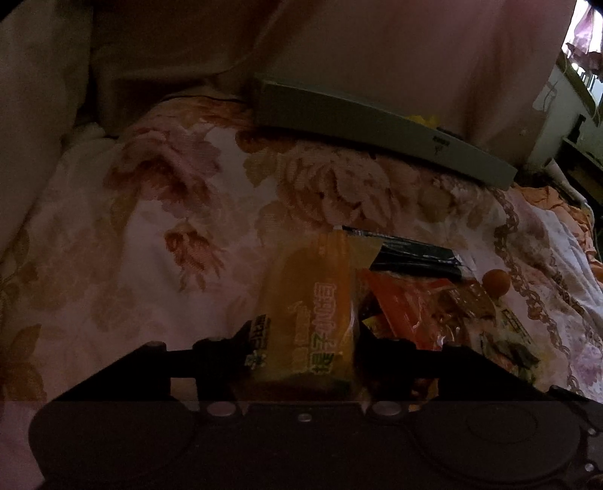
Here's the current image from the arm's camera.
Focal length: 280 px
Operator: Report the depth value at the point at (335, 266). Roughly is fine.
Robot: Close to 6 in.
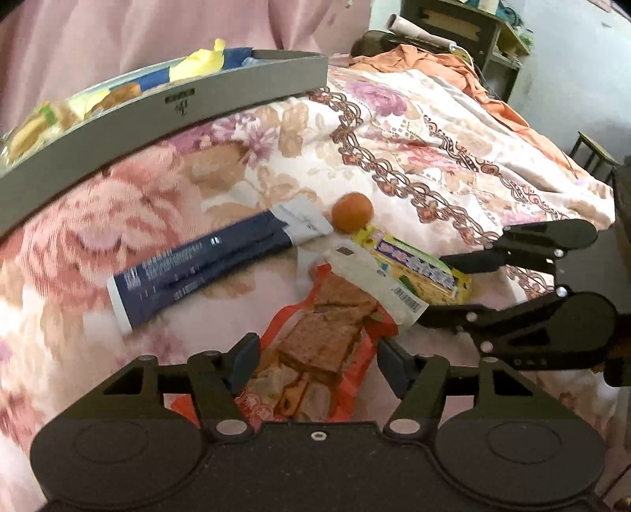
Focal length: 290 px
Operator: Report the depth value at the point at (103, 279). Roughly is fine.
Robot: Close to 6 in.
